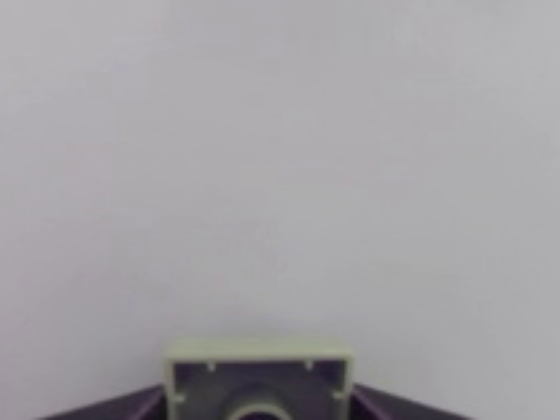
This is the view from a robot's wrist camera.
In camera coordinates, the spot at pixel (324, 319) has a depth of 5.0 in.
The camera sees the spot at pixel (491, 146) at a depth of 5.2 in.
The scene depth at the spot at pixel (65, 122) is 4.8 in.
